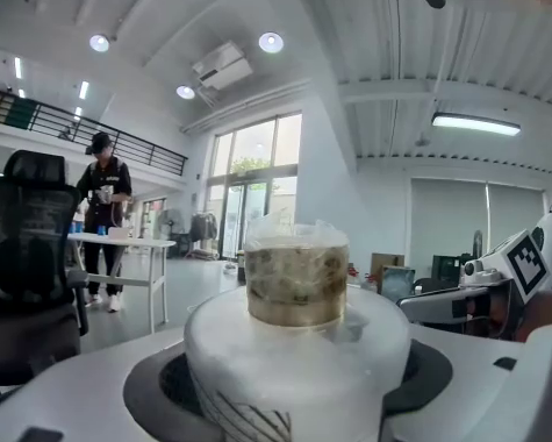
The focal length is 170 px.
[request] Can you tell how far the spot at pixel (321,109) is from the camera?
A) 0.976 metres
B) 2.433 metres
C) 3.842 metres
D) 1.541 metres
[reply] C
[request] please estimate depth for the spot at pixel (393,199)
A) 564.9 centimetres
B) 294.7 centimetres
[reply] B
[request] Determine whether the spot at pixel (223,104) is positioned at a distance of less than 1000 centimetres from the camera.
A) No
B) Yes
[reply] B
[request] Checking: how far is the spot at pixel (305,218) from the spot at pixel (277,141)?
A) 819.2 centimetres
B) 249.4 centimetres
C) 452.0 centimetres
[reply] B
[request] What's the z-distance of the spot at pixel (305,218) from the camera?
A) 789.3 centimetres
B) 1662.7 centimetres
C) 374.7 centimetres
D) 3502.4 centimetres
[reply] C
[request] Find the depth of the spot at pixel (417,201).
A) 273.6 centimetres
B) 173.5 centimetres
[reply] A
